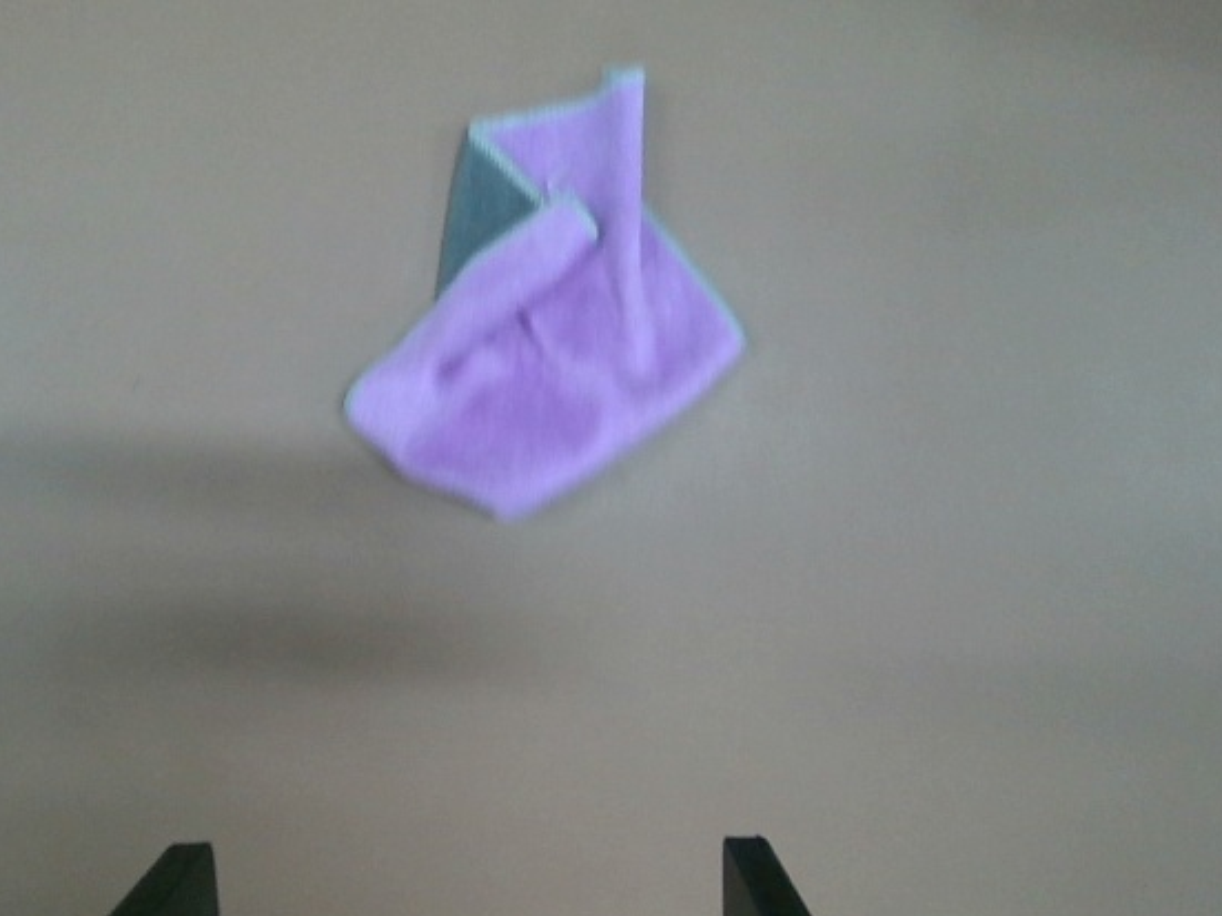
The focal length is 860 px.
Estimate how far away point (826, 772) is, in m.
0.478
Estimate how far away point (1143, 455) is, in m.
0.480
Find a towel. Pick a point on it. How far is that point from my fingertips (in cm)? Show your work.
Where the fingertips would meet: at (472, 848), depth ≈ 16.4 cm
Towel: at (571, 333), depth ≈ 43.0 cm
Forward = object depth - fingertip depth = 43.0 - 16.4 = 26.6 cm
Right of the fingertips ≈ 3.2 cm
Down from the fingertips ≈ -16.1 cm
Straight-line distance = √(forward² + right² + down²) = √(26.6² + 3.2² + (-16.1)²) = 31.3 cm
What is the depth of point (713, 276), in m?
0.445
